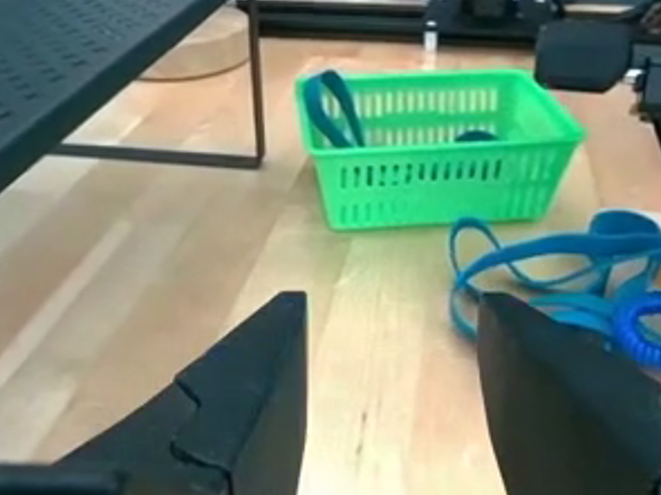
[INFO] the surface at (417, 45) observed depth: 81.0 cm.
[INFO] additional distance the surface at (171, 225) beyond the surface at (117, 10): 16.4 cm.
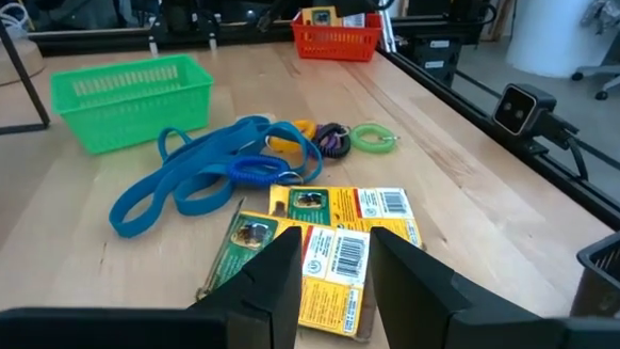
[INFO] the surface at (94, 237) observed depth: 25.0 cm.
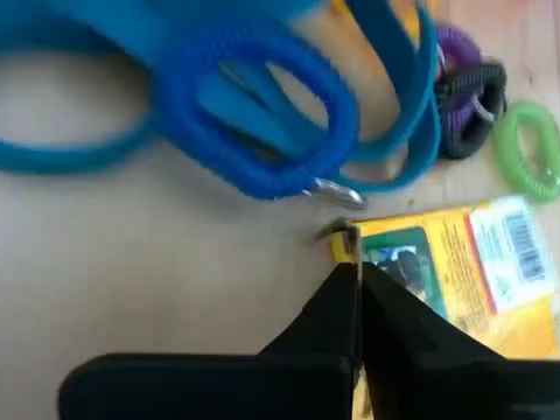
[INFO] the surface at (344, 286) observed depth: 8.7 cm.
